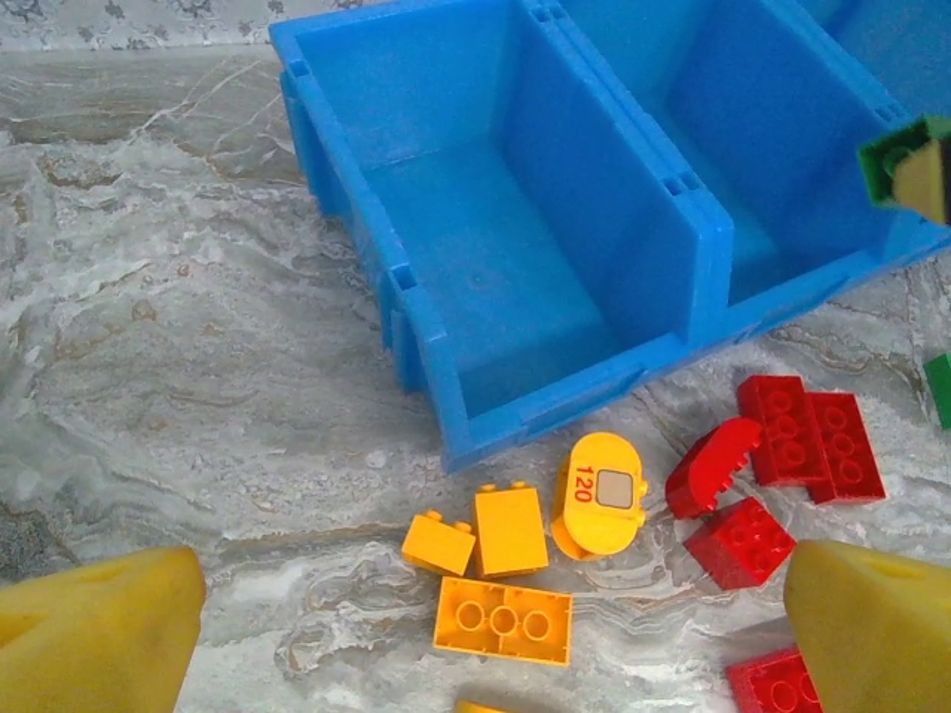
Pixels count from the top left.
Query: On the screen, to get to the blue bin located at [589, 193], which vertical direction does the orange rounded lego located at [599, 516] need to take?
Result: up
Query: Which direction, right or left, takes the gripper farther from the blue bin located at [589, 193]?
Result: left
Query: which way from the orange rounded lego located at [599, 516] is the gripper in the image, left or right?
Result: left
